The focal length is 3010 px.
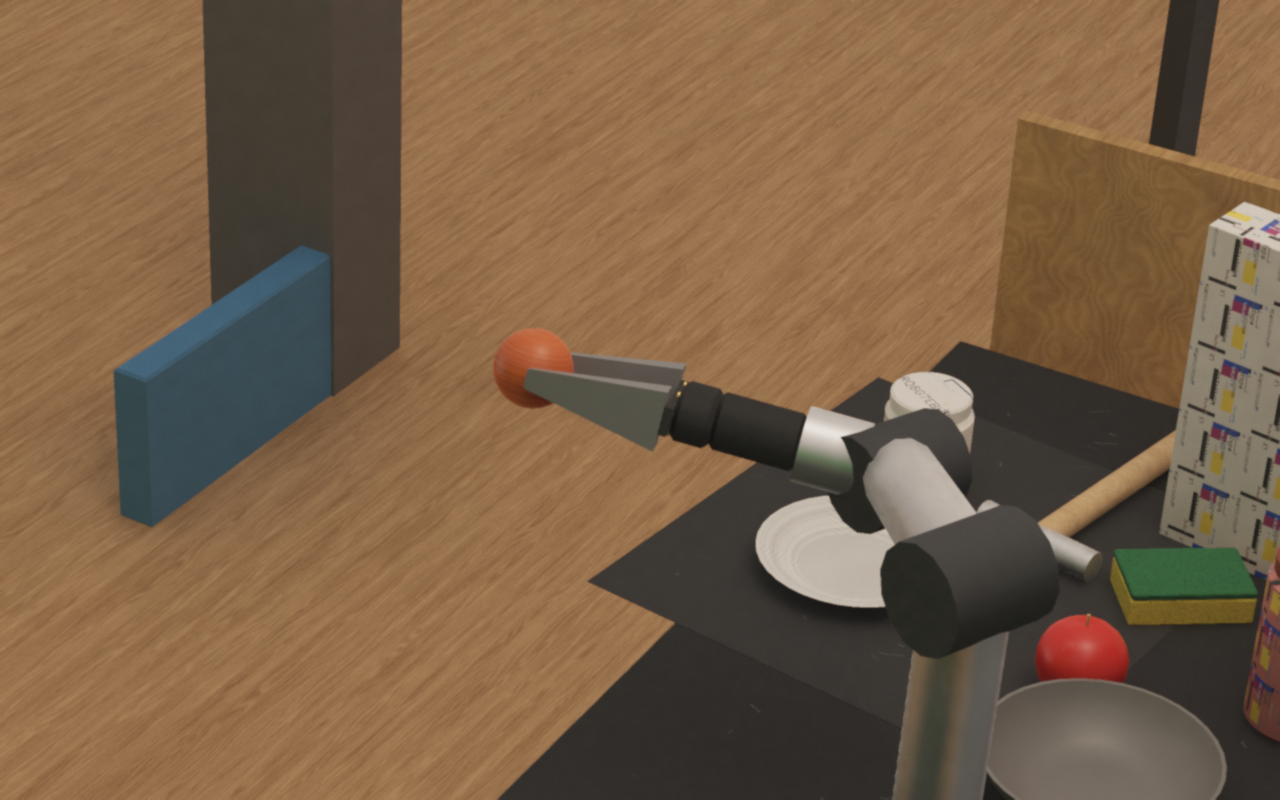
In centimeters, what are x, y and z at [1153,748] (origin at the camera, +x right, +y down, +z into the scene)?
(38.2, 25.9, 223.8)

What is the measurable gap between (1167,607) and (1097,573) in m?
0.081

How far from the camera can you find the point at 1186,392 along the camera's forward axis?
244.3 cm

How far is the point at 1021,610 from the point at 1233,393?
0.734 metres

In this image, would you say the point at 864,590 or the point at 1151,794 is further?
the point at 864,590

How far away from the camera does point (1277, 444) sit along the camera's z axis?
2404 mm

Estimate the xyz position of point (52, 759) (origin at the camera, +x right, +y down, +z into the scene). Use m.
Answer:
(-0.692, 0.423, 3.543)

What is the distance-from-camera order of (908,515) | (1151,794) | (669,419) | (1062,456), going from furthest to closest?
(1062,456) → (1151,794) → (669,419) → (908,515)

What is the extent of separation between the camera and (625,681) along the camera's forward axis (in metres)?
2.303

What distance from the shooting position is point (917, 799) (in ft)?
5.946

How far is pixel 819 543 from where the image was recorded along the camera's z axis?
8.111 feet

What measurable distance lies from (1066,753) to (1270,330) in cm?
38.5

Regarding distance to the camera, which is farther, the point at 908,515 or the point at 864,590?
the point at 864,590

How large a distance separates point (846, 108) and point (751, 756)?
3067 millimetres

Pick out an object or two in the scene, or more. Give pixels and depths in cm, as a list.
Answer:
- sponge (1183,586): 239.6 cm

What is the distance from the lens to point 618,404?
207.6 centimetres

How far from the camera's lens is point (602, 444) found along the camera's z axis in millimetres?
4205

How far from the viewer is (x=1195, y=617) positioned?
7.870ft
